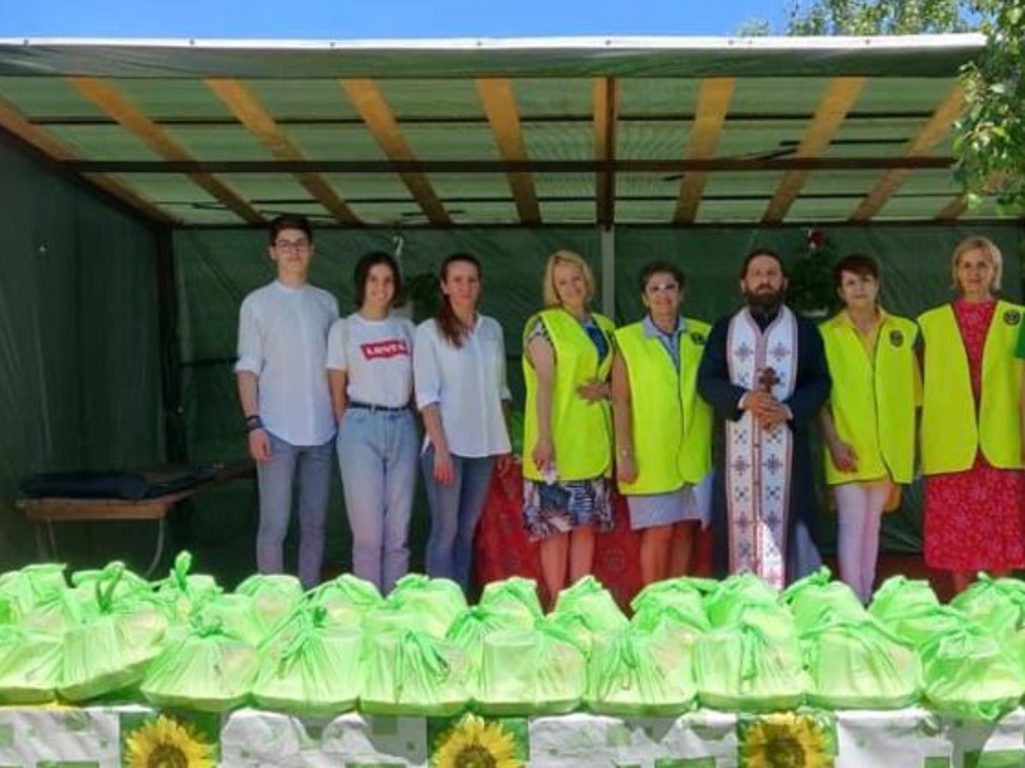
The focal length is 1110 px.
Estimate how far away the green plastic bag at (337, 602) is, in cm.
196.7
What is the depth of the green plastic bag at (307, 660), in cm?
160.7
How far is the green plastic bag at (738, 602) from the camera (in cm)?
193.4
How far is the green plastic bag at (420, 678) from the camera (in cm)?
159.6
